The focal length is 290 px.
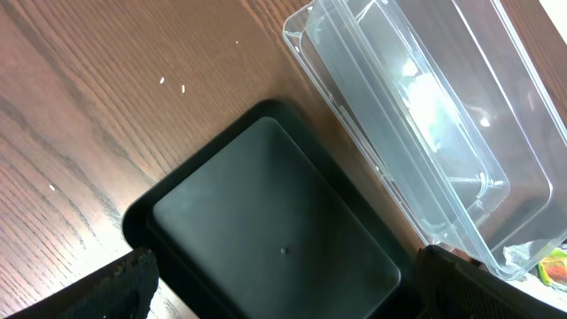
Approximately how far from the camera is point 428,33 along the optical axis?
0.358 meters

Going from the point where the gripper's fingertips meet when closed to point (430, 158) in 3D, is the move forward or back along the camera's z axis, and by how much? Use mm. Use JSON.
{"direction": "forward", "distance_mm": 140}

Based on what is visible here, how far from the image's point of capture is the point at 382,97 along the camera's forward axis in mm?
241

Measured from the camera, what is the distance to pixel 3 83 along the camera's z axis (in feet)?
0.859

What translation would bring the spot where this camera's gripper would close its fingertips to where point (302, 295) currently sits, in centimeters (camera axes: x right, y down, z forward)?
(1.9, 11.1, 21.1)

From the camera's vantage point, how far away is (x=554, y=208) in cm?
38.0

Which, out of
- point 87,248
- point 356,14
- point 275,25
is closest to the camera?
point 87,248

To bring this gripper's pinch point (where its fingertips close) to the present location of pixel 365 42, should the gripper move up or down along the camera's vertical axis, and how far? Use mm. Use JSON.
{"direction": "up", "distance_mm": 125}

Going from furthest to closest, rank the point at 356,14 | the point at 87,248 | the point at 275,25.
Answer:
the point at 356,14
the point at 275,25
the point at 87,248

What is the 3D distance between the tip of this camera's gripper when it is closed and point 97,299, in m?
0.052

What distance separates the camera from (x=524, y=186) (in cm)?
37.6

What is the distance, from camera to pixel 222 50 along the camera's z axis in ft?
0.999

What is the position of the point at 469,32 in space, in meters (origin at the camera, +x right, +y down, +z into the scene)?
(0.240, -0.166, 0.371)

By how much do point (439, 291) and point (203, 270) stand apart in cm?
25.7

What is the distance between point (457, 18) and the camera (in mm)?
368

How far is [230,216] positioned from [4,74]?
24.6cm

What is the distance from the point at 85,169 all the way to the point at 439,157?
389mm

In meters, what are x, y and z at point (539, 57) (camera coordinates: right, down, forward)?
(0.348, -0.142, 0.391)

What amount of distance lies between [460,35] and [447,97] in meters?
0.085

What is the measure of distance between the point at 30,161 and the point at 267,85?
0.236 meters

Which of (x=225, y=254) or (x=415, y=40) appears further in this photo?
(x=415, y=40)

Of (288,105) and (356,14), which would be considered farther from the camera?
(356,14)

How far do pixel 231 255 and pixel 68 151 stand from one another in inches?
7.32

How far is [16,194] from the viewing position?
0.261 meters

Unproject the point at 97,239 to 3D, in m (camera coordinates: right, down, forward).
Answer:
(-0.179, 0.076, 0.273)

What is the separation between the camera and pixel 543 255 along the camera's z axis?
9.83 inches

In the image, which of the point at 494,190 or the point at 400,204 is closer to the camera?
the point at 400,204
